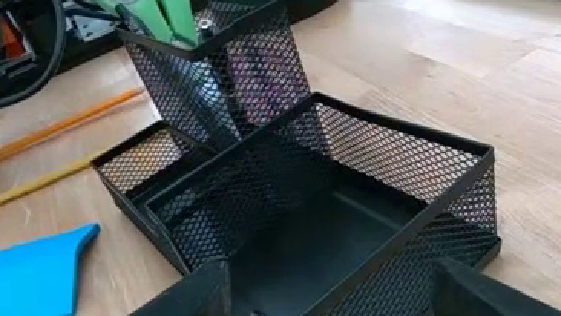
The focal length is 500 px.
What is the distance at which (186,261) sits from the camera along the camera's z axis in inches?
8.70

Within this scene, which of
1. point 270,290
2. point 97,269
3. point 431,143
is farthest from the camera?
point 97,269

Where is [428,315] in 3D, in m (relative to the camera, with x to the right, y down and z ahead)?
(0.056, 0.060, 0.183)

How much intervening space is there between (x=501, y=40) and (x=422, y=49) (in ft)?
0.180

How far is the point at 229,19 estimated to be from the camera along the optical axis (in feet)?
0.908

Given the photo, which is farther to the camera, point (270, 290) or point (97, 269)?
point (97, 269)

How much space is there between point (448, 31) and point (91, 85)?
0.368 m

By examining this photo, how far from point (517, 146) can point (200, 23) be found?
0.188 m

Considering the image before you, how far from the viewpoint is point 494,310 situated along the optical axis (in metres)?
0.077

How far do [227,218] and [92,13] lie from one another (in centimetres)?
48.3

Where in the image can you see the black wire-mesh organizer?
[325, 221]

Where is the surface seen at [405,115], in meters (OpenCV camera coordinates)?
(0.078, -0.026, 0.311)

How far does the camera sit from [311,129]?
25.6cm

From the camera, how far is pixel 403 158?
8.67 inches

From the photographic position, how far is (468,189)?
176 millimetres

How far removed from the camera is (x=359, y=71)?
38.0 cm

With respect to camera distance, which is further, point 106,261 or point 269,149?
point 106,261

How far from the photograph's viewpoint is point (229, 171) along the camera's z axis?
0.791ft
